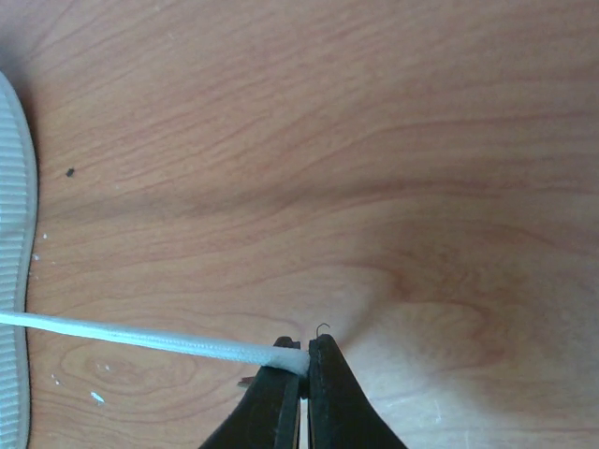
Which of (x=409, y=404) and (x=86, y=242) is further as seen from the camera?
(x=86, y=242)

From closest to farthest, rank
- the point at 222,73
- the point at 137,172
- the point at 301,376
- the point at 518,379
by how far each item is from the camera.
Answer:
the point at 301,376 → the point at 518,379 → the point at 222,73 → the point at 137,172

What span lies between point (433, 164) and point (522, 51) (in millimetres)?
39

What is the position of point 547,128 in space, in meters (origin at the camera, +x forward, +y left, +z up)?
(0.101, -0.069, 0.026)

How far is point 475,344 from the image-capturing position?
110 millimetres

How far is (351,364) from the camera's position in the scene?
0.420ft

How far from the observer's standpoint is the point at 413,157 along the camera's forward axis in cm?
11.7

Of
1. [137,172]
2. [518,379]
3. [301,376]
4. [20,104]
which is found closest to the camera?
[301,376]

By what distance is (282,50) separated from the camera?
0.138 meters

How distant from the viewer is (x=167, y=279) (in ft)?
0.548

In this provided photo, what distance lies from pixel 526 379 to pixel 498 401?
0.42 inches

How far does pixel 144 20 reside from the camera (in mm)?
170

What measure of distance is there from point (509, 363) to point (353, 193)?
70mm

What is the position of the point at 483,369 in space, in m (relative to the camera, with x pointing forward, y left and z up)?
(0.109, -0.055, -0.044)

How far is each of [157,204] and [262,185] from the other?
57mm

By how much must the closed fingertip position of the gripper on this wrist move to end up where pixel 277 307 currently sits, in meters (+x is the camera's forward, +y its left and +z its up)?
(0.046, 0.010, 0.002)

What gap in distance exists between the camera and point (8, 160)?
0.195 m

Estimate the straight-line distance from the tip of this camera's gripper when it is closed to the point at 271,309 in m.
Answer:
0.048

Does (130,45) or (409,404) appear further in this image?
(130,45)

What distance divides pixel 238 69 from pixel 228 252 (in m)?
0.074

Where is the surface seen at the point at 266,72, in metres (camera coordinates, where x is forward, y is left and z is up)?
(0.141, 0.013, 0.058)

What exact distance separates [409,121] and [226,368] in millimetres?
120

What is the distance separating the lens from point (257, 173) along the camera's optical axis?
5.66 inches

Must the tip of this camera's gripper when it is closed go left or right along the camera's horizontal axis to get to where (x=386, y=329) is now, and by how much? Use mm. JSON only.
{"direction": "right", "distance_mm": 28}

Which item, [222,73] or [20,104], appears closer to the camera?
[222,73]

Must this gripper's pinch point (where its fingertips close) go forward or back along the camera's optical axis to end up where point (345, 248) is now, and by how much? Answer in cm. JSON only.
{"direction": "forward", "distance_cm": 3.3}

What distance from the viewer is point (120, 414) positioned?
0.184m
